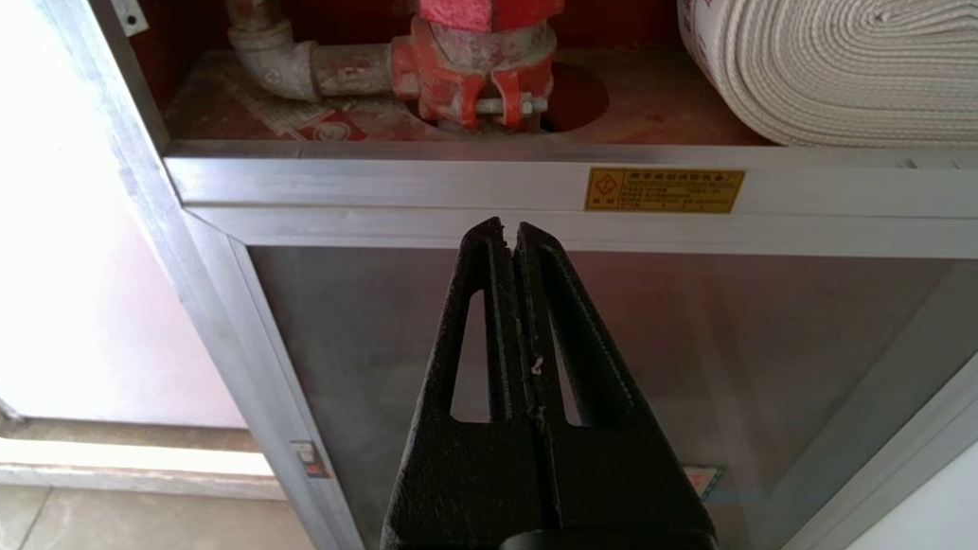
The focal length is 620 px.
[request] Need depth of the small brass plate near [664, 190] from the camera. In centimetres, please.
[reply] 36.6 cm.
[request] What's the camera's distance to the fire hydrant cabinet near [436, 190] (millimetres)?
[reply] 381 mm.
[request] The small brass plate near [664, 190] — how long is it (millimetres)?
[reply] 90 mm.
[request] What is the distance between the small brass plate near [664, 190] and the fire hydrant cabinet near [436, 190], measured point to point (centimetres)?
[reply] 13.7 cm.
